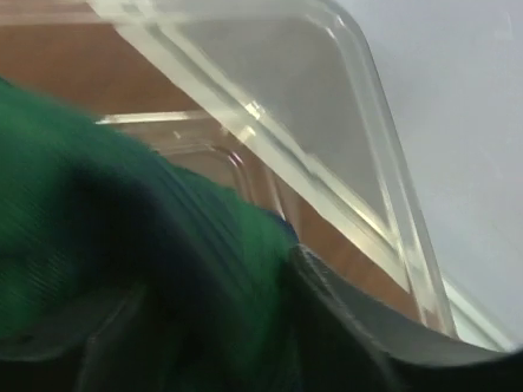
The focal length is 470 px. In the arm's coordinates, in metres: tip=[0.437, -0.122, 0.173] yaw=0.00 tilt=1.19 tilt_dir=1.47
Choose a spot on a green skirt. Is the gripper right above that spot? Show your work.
Green skirt: at (23, 203)
Spot straight below the gripper: (228, 254)
Offset right in the picture: about -0.058 m
Offset up in the picture: about 0.005 m
Picture right, in the arm's axes = (cos(yaw), sin(yaw)) = (cos(0.00), sin(0.00)) = (1.000, 0.000)
Picture up, in the arm's axes = (-sin(yaw), cos(yaw)) = (0.000, 1.000)
Move = offset right * picture right + offset up * picture up = -0.058 * (1.000, 0.000) + 0.005 * (0.000, 1.000) = (-0.058, 0.005) m
Target = tip + move = (0.437, -0.122) + (-0.058, 0.005) = (0.379, -0.117) m
Length of the move = sqrt((-0.058)^2 + 0.005^2) = 0.058 m
Lined up (within 0.02 m)? 0.058 >= 0.02, so no
